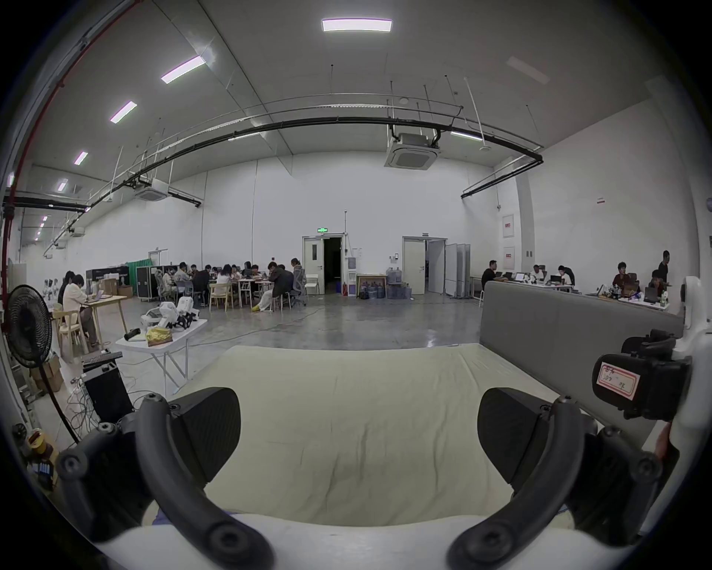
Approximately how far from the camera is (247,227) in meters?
6.846

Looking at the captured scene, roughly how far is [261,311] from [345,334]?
2541 millimetres

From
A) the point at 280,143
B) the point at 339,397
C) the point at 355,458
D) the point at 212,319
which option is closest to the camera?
the point at 355,458

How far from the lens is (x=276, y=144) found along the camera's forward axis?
5.122 metres

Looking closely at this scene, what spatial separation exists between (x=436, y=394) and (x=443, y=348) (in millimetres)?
615

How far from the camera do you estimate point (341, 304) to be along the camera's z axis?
5.809 metres

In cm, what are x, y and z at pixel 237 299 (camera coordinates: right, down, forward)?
(-337.9, 39.1, 538.7)

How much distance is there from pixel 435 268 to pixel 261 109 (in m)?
7.577

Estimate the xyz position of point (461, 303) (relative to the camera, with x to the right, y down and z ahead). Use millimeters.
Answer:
(3118, 529, 5756)

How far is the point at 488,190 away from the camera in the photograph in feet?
22.337

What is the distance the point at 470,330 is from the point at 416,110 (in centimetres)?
409.6

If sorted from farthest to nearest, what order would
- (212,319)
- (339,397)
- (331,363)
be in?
1. (212,319)
2. (331,363)
3. (339,397)

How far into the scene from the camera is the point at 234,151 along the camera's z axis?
5717 mm

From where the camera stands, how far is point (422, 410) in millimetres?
788

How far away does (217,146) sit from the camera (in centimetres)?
507.7

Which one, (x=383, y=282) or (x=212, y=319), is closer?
(x=212, y=319)

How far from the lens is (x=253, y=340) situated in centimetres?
283.9

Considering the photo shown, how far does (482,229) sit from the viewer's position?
6958 mm

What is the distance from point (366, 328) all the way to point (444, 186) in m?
6.273

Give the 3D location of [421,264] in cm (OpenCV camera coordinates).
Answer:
(230.0, -76.2, 724.7)

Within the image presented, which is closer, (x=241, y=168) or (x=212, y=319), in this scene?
(x=212, y=319)

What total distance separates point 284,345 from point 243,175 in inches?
282.96

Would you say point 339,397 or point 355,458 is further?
point 339,397
